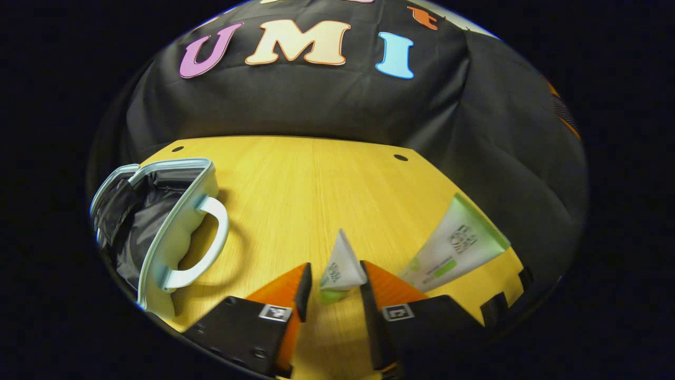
Input: From where this photo was taken, how far away is point column 319, row 314?
1. 72 millimeters
2. 133 millimeters
Output: 2
Input: How far back from the lens is point column 277, row 184?
1. 685 millimeters
2. 325 millimeters
Output: 2
Input: Depth difference? point column 317, row 161 vs. point column 329, row 289.
1. 213 millimeters
2. 99 millimeters
3. 313 millimeters
4. 146 millimeters
Output: 3
Input: Of the two, point column 327, row 221 and point column 315, row 310, which is closest to the camera?
1. point column 315, row 310
2. point column 327, row 221
Output: 1
Input: Roughly how far is point column 277, row 184 from point column 317, row 161 in the actual scene?
1. 150 millimeters
2. 283 millimeters
Output: 1
